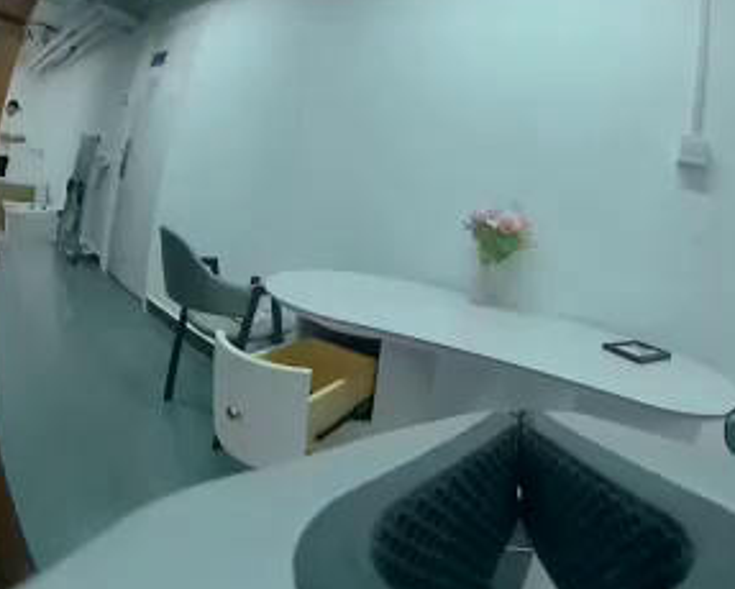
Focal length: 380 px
How far away from the viewer does the spot at pixel (713, 267) sit? Answer in a sentence.

The spot at pixel (713, 267) is at a depth of 83.4 centimetres.

Which object has the greater depth, the spot at pixel (539, 334) or the spot at pixel (193, 226)? Answer in a sentence.

Of the spot at pixel (539, 334) and the spot at pixel (193, 226), the camera is farther from the spot at pixel (193, 226).

How far would I have to move to get from the spot at pixel (649, 139) to the spot at pixel (539, 334) in a straight line? Answer in a sentence.

Between the spot at pixel (649, 139) and the spot at pixel (539, 334), the distance is 71.5 centimetres.

The spot at pixel (544, 24) vs the spot at pixel (649, 139): is the first one nearer the camera?

No

How far does the spot at pixel (336, 244) lie from the point of view of this shot? Answer in a sentence.

From where the picture was taken, the spot at pixel (336, 244) is about 171.5 centimetres away.

What is the depth value of the spot at pixel (713, 170)? Answer in a sentence.

From the lens, the spot at pixel (713, 170) is about 79.4 centimetres away.

Please estimate how far the spot at pixel (713, 267) lies from the spot at pixel (193, 226). Answer in a sentence.

As the crow flies, the spot at pixel (713, 267) to the spot at pixel (193, 226) is 265.6 centimetres.

